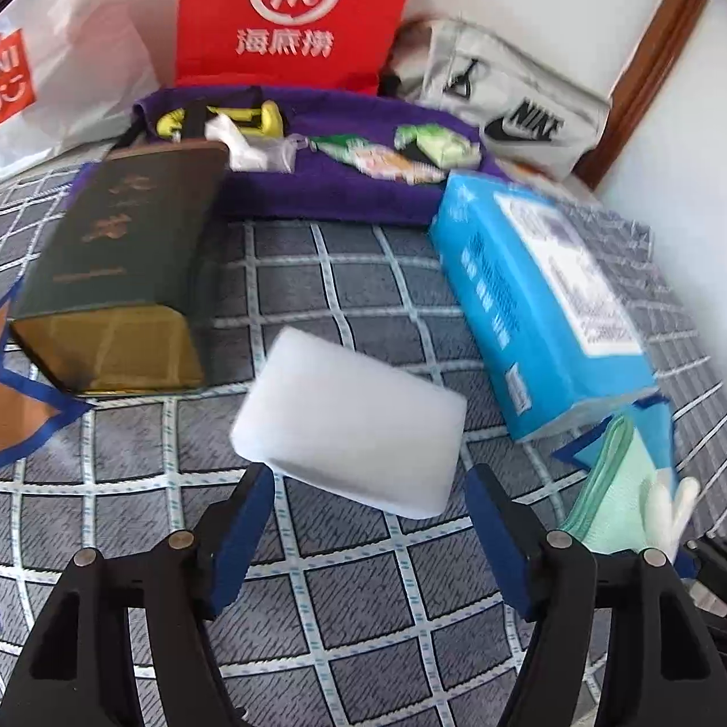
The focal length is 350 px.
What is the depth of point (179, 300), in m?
0.096
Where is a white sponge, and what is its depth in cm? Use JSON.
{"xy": [353, 428], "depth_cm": 12.1}
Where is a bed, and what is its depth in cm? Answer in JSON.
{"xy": [376, 583], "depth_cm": 12.2}
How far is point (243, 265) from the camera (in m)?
0.180
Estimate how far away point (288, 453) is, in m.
0.113
